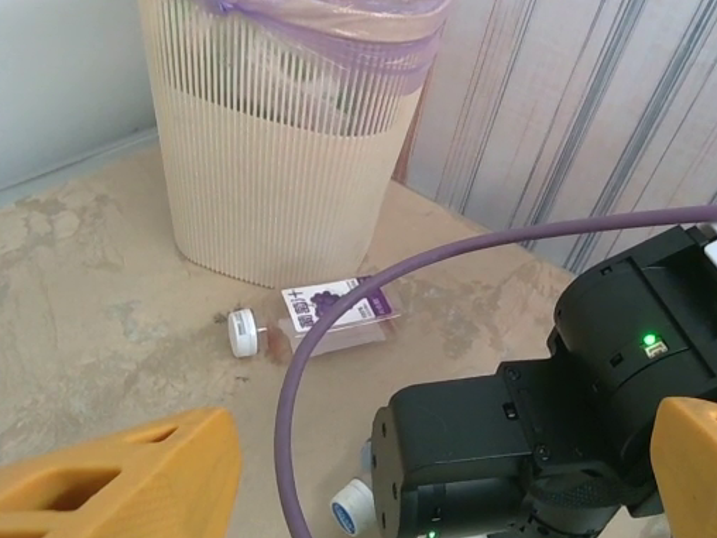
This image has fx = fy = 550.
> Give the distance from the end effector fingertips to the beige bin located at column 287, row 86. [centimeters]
37 centimeters
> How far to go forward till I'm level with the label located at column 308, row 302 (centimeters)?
35 centimeters
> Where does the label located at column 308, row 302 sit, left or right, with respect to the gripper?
Left
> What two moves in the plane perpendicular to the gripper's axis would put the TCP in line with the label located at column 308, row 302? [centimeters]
Left: 12 centimeters / down: 21 centimeters
